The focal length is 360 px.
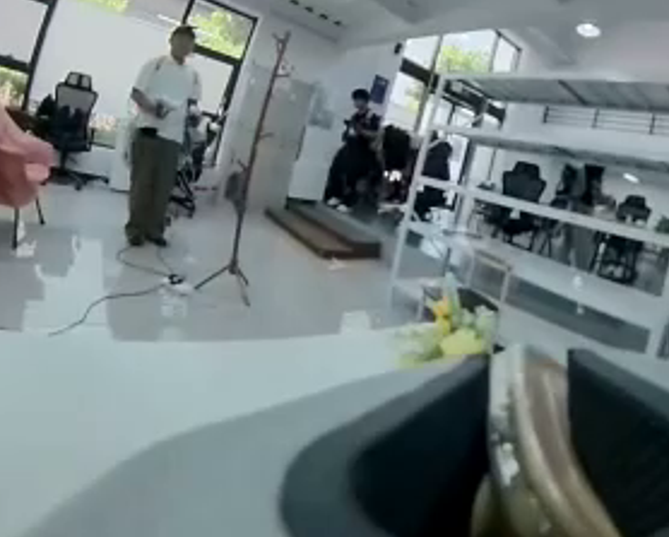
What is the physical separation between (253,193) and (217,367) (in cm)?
436.0

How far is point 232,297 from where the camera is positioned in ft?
8.537

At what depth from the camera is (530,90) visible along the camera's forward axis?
81.57 inches

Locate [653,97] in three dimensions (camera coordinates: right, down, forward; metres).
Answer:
(1.743, -0.944, 1.346)

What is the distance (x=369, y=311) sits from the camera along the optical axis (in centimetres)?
268.9

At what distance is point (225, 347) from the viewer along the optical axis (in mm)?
579

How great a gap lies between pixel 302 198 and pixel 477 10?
3.142m

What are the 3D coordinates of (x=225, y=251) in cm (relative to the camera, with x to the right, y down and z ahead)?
(-92.5, -12.3, 335.0)

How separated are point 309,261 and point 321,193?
1749 mm

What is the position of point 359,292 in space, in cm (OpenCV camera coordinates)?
(19.1, 19.0, 299.9)

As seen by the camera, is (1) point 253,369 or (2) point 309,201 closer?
(1) point 253,369

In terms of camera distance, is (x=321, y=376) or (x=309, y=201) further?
(x=309, y=201)

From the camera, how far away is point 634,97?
4.787 ft

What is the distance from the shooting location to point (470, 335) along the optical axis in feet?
1.654

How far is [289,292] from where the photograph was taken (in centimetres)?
281.2

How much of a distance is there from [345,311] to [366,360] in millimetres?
2062

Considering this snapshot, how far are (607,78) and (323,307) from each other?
234.3cm

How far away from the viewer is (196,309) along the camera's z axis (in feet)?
7.765

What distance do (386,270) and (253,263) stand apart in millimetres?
1167

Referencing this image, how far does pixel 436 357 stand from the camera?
513 millimetres
